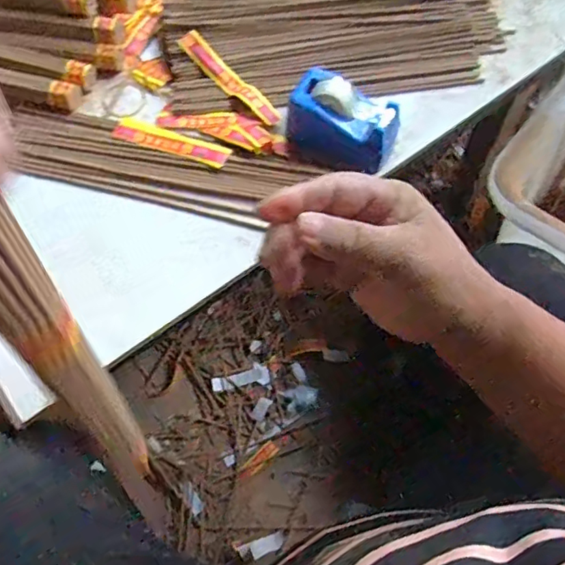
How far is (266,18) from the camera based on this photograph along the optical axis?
0.59 metres

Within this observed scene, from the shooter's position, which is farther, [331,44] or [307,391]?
[307,391]

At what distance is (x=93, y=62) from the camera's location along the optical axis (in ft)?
1.79

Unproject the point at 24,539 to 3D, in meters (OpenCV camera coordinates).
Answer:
(-0.171, 0.170, 0.362)

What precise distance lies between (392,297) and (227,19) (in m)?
0.43

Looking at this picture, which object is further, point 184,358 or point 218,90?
point 184,358

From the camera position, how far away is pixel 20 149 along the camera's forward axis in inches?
19.75

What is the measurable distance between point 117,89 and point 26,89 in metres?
0.09

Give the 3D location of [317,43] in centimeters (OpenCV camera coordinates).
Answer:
(3.8, -25.8, 58.8)

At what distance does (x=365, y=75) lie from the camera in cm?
57.3

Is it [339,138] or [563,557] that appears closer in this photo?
[563,557]

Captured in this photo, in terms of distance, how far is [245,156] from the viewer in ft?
1.66

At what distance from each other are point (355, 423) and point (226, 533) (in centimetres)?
24.0

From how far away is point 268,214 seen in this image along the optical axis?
0.27 m

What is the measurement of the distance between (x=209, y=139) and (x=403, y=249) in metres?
0.31

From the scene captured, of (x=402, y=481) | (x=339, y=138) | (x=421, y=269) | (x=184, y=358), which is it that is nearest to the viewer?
(x=421, y=269)

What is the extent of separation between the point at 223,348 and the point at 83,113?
45.3 cm

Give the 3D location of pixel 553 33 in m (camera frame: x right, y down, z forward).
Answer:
(0.293, -0.270, 0.592)

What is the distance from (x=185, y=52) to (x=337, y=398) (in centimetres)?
52.9

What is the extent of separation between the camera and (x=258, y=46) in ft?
1.91

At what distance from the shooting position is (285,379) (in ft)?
2.81

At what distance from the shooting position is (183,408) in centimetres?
84.4

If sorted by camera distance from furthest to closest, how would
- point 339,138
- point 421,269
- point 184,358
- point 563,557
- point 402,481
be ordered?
point 184,358 > point 402,481 > point 339,138 > point 421,269 > point 563,557
